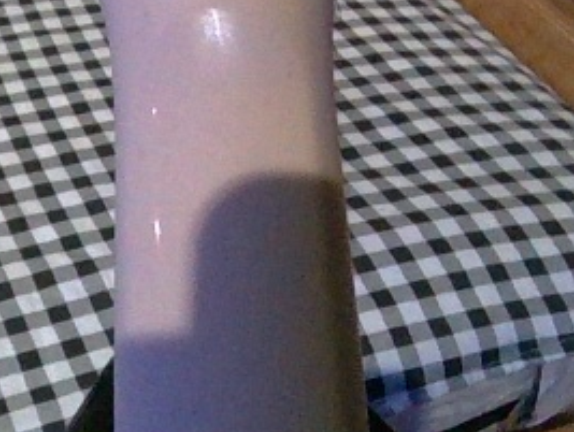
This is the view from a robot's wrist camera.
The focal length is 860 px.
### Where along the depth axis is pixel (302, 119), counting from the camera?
about 8.2 centimeters

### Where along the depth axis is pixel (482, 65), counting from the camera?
about 61.6 centimeters

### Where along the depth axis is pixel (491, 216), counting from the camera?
about 49.7 centimeters

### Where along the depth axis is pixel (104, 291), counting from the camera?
about 41.2 centimeters

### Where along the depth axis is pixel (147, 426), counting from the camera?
about 7.2 centimeters

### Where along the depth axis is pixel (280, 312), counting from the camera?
about 7.5 centimeters

